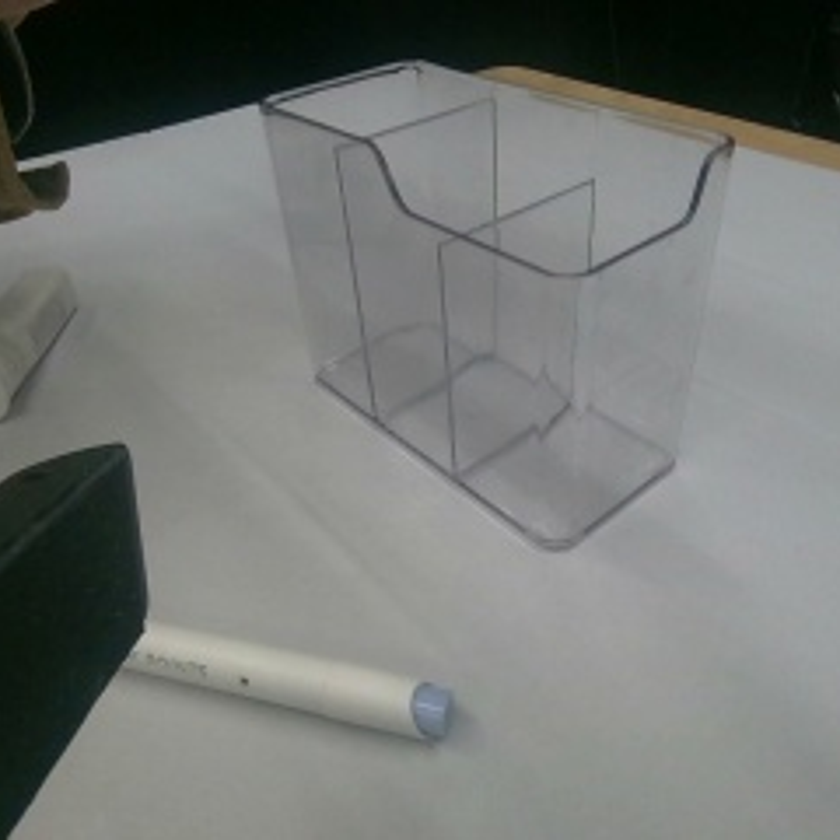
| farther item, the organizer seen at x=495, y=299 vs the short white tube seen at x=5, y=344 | short white tube |
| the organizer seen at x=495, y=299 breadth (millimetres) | 129 |
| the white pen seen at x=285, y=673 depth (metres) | 0.176 |
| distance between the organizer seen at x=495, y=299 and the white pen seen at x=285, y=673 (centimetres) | 10.0 |
